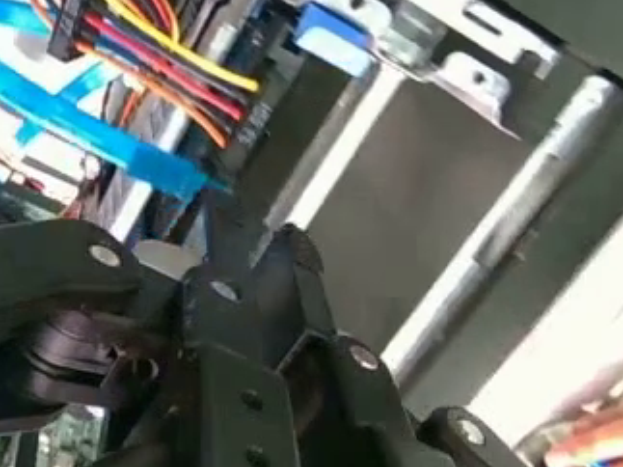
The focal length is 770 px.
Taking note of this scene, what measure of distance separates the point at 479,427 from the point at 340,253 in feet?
0.630

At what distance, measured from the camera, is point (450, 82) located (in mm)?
192

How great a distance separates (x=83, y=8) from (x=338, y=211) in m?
0.177

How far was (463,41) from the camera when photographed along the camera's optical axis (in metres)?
0.187

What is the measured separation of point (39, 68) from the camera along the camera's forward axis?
0.319 m

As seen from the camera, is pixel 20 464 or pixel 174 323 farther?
pixel 20 464

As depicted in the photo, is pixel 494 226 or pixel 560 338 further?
pixel 560 338

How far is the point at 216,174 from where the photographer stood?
18.7cm

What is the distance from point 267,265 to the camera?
0.150 meters

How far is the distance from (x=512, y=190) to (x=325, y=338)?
0.088 m

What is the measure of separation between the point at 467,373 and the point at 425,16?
0.299 feet

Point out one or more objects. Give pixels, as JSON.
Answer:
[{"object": "blue ribbon cable", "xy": [76, 91]}]

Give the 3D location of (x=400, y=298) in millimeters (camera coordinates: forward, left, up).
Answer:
(248, -27, -21)

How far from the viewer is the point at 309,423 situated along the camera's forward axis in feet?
0.385

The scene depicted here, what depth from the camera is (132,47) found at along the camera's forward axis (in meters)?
0.178

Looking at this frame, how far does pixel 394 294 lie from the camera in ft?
0.831

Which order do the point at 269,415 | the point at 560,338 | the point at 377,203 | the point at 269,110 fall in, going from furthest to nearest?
the point at 560,338, the point at 377,203, the point at 269,110, the point at 269,415

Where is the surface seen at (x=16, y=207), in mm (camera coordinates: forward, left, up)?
(278, 111, 10)
